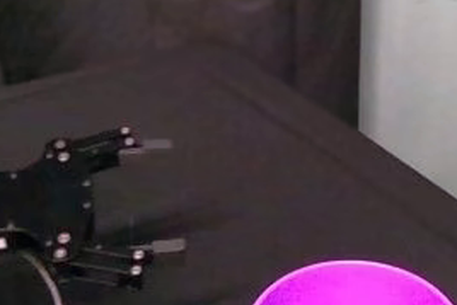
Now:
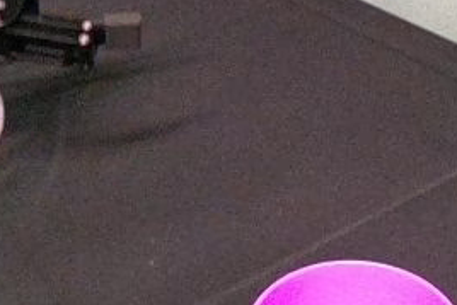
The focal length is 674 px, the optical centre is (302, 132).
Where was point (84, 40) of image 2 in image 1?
[136, 270]
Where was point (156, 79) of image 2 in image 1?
[190, 242]
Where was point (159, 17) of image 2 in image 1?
[192, 162]
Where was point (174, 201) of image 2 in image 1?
out of view
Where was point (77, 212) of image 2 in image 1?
out of view
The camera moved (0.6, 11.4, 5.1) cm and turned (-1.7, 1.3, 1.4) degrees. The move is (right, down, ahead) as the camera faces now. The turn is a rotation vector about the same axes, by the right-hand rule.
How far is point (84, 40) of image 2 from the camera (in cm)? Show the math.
Match in image 1: (136, 270)
Lens distortion: small
Corrected for the turn = (136, 270) rotated by (1.7, -1.3, -1.4) degrees = (124, 254)
Shift in y = 254 - 40 = 214 px
Pixels from centre = 254 - 132 = 122 px
Depth = (focal length * move down - pixels from centre * move ahead) / shift = (674 * 11.4 - 122 * 5.1) / 214 = (7683.6 - 622.2) / 214 = 7061.4 / 214 = 33.0 cm
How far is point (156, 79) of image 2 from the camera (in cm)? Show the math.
Match in image 1: (190, 242)
Lens distortion: small
Corrected for the turn = (190, 242) rotated by (1.7, -1.3, -1.4) degrees = (177, 225)
Shift in y = 225 - 79 = 146 px
Pixels from centre = 225 - 132 = 93 px
Depth = (focal length * move down - pixels from centre * move ahead) / shift = (674 * 11.4 - 93 * 5.1) / 146 = (7683.6 - 474.3) / 146 = 7209.3 / 146 = 49.4 cm
